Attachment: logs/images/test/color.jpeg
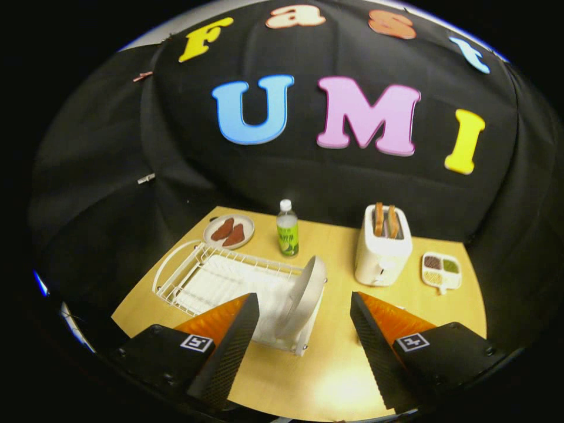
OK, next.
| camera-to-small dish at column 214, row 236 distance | 67.6 centimeters |
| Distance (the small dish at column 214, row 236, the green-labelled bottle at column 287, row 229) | 31.3 centimeters |
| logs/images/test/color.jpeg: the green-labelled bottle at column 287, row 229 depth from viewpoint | 51.8 centimeters |
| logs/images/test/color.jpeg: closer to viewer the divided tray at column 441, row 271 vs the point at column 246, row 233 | The divided tray at column 441, row 271 |
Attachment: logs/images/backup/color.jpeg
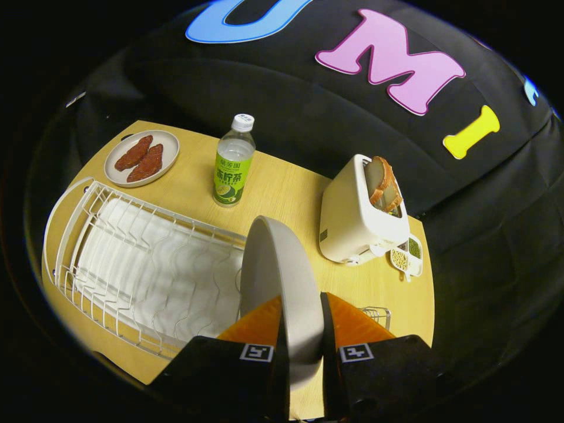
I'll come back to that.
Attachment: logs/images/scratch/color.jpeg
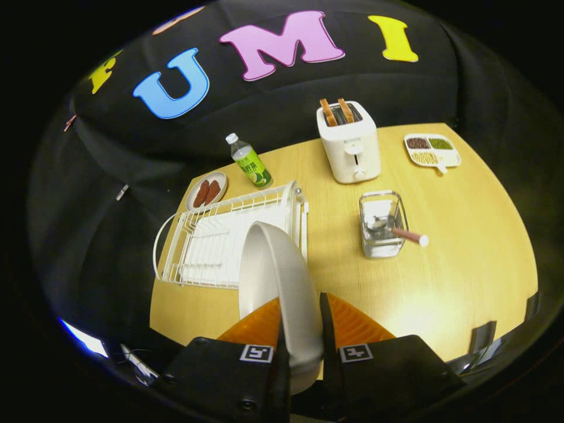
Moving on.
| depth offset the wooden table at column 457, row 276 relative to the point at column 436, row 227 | -7.6 centimeters |
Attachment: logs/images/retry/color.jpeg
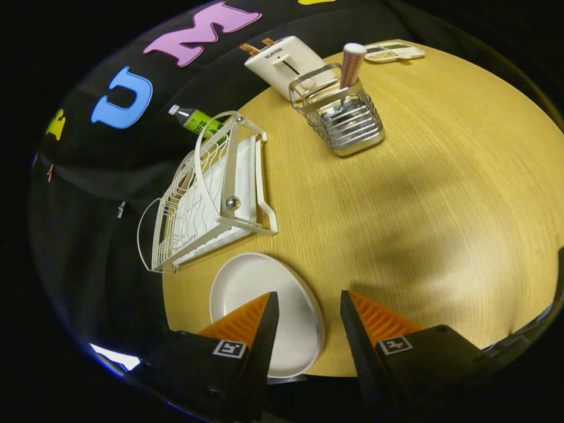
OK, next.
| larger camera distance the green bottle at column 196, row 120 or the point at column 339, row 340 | The green bottle at column 196, row 120 |
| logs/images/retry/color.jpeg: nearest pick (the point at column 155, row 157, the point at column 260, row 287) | The point at column 260, row 287 |
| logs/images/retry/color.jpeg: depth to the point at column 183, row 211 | 52.2 centimeters |
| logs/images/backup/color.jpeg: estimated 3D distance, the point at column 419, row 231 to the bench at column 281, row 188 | 52.8 centimeters |
